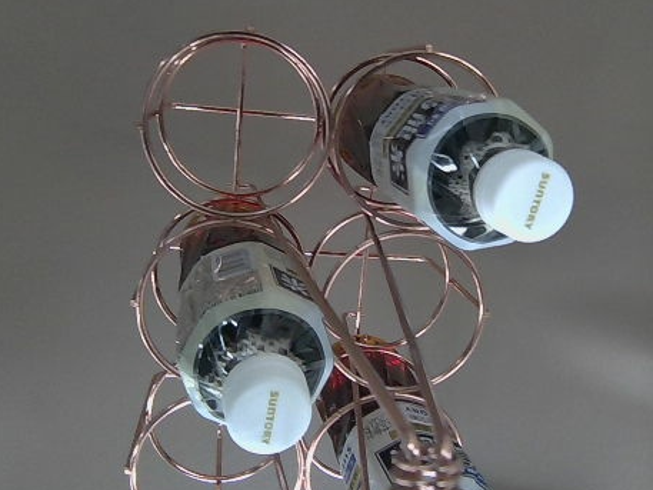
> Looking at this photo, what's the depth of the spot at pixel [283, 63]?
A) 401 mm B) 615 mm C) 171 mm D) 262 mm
B) 615 mm
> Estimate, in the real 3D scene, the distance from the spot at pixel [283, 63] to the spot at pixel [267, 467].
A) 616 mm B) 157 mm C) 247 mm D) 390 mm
D) 390 mm
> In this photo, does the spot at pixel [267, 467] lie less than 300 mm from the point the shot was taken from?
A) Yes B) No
B) No
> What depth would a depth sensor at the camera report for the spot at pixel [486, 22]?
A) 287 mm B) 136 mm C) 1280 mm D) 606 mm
D) 606 mm
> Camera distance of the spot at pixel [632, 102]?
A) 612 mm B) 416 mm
A) 612 mm
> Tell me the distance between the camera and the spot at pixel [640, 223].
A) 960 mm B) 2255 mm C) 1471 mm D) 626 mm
D) 626 mm
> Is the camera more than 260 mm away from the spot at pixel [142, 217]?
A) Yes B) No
A) Yes
